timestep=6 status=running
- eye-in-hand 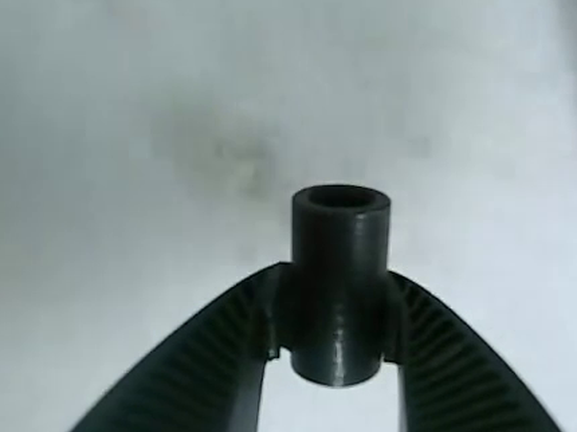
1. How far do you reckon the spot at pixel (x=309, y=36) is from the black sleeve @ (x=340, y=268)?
5.4 cm.
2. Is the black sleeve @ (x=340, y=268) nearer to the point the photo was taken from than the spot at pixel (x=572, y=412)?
Yes.
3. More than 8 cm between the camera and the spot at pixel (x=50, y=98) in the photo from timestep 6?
Yes.
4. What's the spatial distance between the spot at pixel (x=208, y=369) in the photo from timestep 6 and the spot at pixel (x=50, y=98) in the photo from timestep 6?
7.5 cm.
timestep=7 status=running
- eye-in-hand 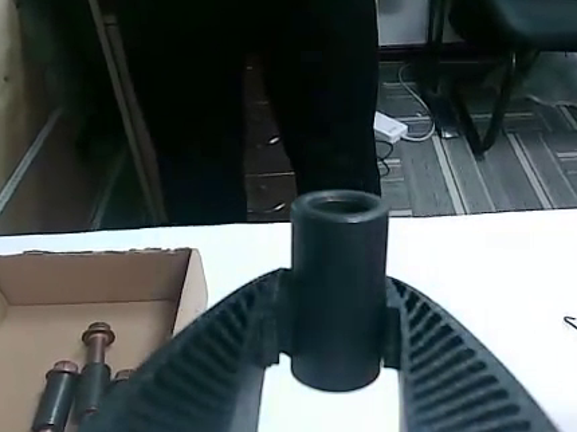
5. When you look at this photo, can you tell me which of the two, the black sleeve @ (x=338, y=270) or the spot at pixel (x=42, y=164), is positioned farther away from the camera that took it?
The spot at pixel (x=42, y=164).
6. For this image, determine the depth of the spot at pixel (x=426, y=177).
156.1 cm.
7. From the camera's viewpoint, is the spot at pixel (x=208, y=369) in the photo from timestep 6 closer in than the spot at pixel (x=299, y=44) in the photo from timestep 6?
Yes.
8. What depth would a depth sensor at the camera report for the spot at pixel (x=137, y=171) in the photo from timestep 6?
14.6 cm.
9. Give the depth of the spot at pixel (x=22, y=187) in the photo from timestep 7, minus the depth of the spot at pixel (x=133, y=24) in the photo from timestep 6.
130.0 cm.
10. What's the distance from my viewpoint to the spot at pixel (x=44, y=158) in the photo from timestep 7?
154.9 cm.
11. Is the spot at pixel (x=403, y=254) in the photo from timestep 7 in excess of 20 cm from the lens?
Yes.
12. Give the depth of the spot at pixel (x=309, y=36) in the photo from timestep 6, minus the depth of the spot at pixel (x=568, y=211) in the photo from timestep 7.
-34.9 cm.
